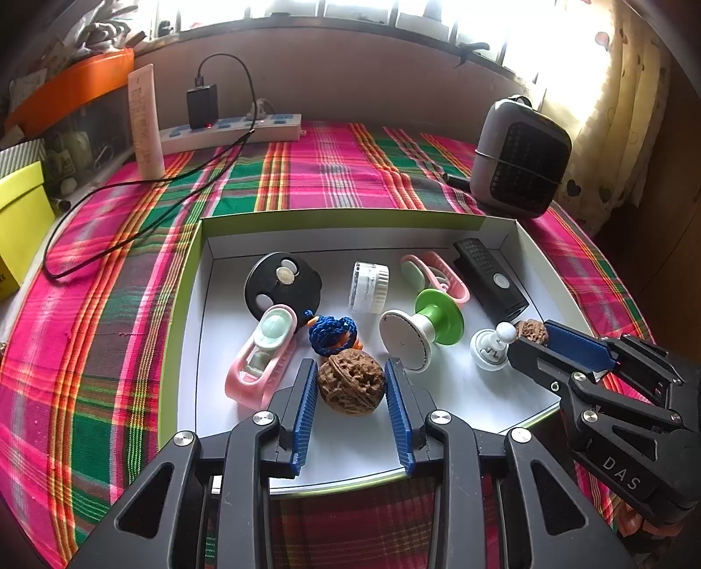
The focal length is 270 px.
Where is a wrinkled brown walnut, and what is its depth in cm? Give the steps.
Location: (351, 380)
Edge pixels: (327, 360), (377, 406)
Apparent size = sqrt((377 - 327)**2 + (406 - 360)**2) = 68 px
Physical size ~ 2.9 cm
Depth = focal length * physical size / apparent size = 270 * 2.9 / 68 = 11.5 cm
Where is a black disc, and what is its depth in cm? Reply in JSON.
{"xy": [300, 295], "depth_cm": 13.8}
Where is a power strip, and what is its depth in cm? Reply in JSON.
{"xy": [276, 127], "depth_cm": 30.7}
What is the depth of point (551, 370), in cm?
10.3
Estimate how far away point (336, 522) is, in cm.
8.7
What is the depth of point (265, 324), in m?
0.117
